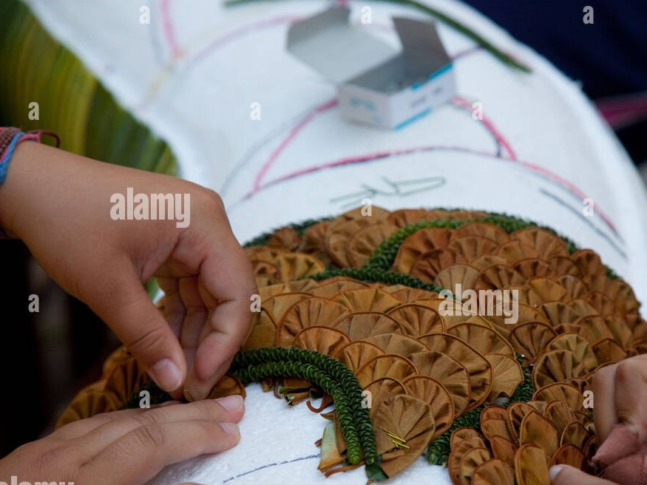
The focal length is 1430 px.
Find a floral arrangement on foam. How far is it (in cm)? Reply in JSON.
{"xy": [429, 350], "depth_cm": 63.0}
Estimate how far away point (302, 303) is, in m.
0.66
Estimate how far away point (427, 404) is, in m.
0.60
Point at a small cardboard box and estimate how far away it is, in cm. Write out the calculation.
Pixel: (375, 66)
Endpoints: (289, 35), (455, 93)
Span in the image = √((455 − 289)² + (93 − 35)²) = 176 px
Real span ≈ 10.3 cm
Distance from the camera = focal length × real span / span in the image = 1430 × 10.3 / 176 = 83.7 cm
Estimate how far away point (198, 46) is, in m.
0.89
